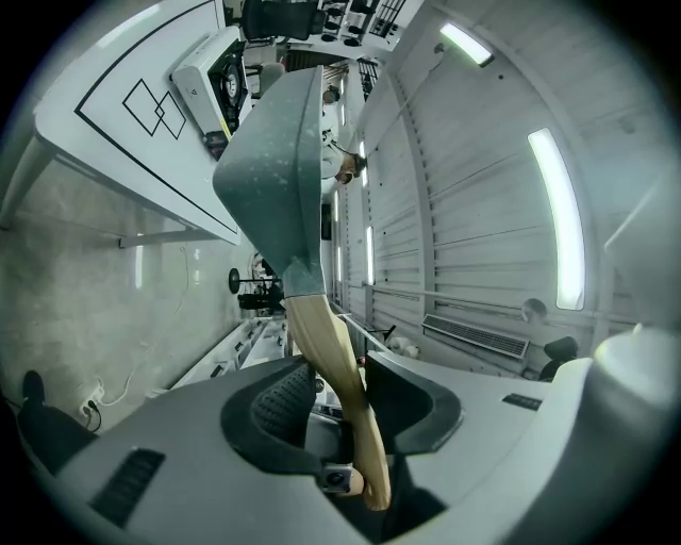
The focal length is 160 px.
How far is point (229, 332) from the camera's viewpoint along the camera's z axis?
2005 mm

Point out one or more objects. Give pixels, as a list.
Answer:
- pan (280,160)
- handle (338,366)

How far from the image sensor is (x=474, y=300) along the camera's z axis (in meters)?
1.47

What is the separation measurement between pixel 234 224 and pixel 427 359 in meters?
2.42

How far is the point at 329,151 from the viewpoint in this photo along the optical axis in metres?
1.24

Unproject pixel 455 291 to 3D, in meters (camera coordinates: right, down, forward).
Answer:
(1.474, 0.228, 1.770)

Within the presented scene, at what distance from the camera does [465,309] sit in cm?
162.5

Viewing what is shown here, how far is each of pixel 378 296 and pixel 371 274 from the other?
2.789ft

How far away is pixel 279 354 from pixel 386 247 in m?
2.92

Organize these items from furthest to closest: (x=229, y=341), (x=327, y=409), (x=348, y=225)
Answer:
(x=348, y=225) > (x=229, y=341) > (x=327, y=409)

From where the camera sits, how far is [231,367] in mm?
1096

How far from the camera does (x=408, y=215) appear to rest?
2646mm

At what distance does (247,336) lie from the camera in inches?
68.71

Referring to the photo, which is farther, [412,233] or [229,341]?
[412,233]

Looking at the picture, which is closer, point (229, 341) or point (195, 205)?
point (195, 205)

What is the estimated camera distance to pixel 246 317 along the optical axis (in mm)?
2740

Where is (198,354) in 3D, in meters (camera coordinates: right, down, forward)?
(-1.422, 0.829, 1.214)

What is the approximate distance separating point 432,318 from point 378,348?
0.86 meters
